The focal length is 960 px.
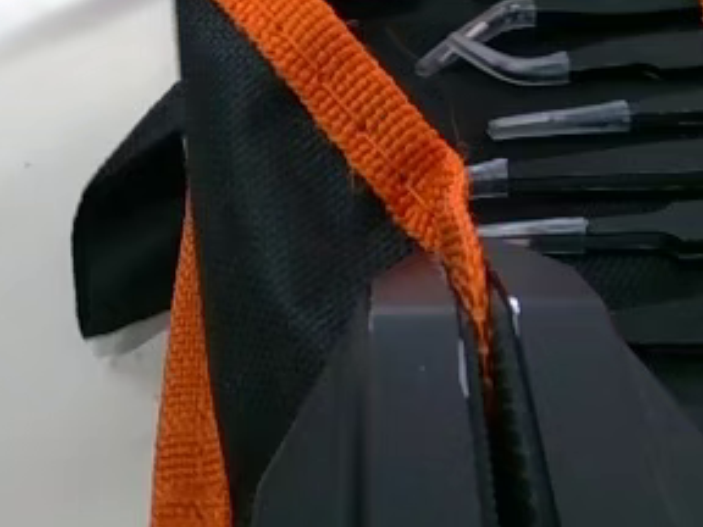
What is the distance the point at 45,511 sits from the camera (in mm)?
148

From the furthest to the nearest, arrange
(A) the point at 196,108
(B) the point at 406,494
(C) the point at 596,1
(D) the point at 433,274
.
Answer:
(C) the point at 596,1, (A) the point at 196,108, (D) the point at 433,274, (B) the point at 406,494

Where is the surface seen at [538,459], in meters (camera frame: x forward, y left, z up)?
(0.065, -0.013, -0.013)

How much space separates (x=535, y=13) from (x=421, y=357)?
118mm

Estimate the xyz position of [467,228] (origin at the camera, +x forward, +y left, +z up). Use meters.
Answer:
(0.100, -0.012, 0.004)

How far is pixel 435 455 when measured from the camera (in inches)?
2.51

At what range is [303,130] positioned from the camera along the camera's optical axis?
118 mm

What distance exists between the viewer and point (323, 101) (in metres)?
0.116

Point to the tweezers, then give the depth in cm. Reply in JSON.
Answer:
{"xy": [574, 118], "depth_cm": 15.9}

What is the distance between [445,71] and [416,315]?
10.5 cm

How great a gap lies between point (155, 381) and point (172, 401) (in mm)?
19

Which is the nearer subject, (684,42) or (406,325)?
(406,325)

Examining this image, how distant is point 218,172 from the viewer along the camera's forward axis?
126 mm

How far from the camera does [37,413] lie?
16.2 cm

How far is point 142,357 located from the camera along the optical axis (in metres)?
0.164

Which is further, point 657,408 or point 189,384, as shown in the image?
point 189,384

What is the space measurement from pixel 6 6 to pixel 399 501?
239mm

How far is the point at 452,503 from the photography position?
0.201 feet
